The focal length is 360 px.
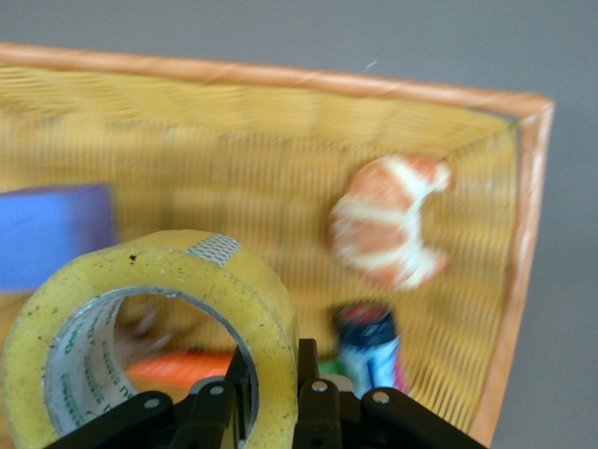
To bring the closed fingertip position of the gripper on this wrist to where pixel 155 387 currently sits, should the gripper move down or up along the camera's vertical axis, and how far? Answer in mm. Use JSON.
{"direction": "down", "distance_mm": 76}

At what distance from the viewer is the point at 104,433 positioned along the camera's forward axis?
9.5cm

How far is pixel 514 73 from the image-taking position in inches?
10.24

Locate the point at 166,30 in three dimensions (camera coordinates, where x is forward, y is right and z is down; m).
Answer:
(0.265, -0.099, -0.145)

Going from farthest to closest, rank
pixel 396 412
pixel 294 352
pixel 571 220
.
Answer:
pixel 571 220 → pixel 294 352 → pixel 396 412

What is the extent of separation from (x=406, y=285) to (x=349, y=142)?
0.364 ft

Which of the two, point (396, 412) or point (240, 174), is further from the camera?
point (240, 174)

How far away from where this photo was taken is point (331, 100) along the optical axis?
0.212 metres

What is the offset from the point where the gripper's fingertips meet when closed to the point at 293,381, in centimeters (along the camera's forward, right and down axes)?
(-3.4, 0.8, -0.4)

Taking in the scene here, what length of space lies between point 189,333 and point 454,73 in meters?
0.292

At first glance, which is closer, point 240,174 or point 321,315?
point 240,174

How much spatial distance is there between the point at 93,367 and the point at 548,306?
325 mm

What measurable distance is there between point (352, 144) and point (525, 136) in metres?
0.109

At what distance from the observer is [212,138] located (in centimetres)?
27.2

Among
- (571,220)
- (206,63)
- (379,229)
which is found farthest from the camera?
(571,220)

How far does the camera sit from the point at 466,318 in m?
0.264

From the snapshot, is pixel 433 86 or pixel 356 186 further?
pixel 356 186

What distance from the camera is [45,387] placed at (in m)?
0.129

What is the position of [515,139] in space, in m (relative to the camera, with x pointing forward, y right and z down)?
(0.218, 0.130, -0.052)

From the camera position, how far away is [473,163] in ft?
0.793

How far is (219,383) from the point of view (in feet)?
0.391

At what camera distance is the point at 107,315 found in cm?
16.3

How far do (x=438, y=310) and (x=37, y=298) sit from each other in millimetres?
261

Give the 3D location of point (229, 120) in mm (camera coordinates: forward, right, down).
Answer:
(250, -50, -73)

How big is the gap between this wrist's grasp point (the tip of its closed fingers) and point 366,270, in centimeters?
10.7

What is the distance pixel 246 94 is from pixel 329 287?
162mm

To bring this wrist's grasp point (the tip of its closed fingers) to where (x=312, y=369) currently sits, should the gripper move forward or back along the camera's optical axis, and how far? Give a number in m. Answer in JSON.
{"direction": "back", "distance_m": 0.032}
